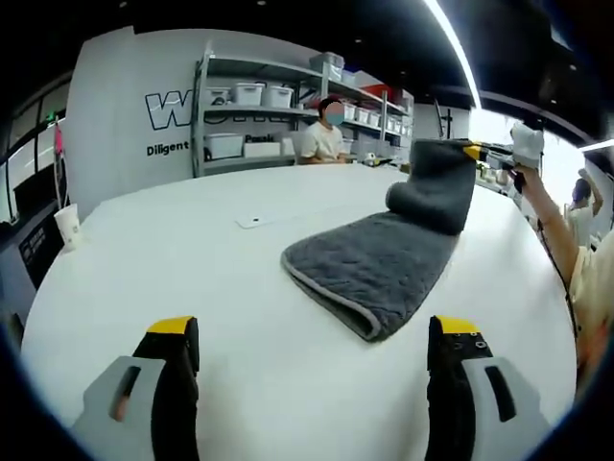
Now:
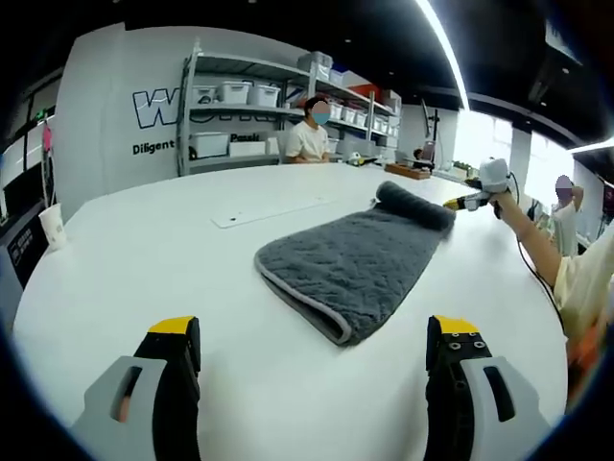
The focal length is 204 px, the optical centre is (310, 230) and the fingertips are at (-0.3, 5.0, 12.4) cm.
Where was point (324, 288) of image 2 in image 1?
[352, 286]
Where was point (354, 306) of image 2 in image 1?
[382, 303]
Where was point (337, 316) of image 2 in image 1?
[367, 313]
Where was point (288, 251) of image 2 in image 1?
[315, 250]
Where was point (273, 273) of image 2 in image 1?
[302, 272]
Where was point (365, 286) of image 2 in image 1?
[390, 285]
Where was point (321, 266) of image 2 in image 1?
[348, 265]
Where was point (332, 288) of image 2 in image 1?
[360, 286]
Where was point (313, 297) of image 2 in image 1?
[342, 295]
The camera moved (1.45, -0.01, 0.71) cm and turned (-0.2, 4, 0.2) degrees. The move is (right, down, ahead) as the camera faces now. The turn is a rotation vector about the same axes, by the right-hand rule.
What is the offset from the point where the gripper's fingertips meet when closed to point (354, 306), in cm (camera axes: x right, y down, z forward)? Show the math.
Same point in image 1: (382, 303)
Lens distortion: too large to triangulate
Estimated depth: about 16.3 cm
Right of the camera: about 3.8 cm
Down from the camera: about 6.6 cm
From the fingertips = (right, down, depth) - fingertips = (3.8, 6.6, 16.3) - (-0.3, 5.0, 12.4) = (4.1, 1.6, 3.9) cm
If I closed now, would that point be between the fingertips? no
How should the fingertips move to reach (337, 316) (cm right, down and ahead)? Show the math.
Same point in image 1: (367, 313)
Lens distortion: too large to triangulate
Estimated depth: about 14.7 cm
Right of the camera: about 2.0 cm
Down from the camera: about 6.7 cm
From the fingertips = (right, down, depth) - fingertips = (2.0, 6.7, 14.7) - (-0.3, 5.0, 12.4) = (2.3, 1.7, 2.3) cm
If I closed now, would that point be between the fingertips? no
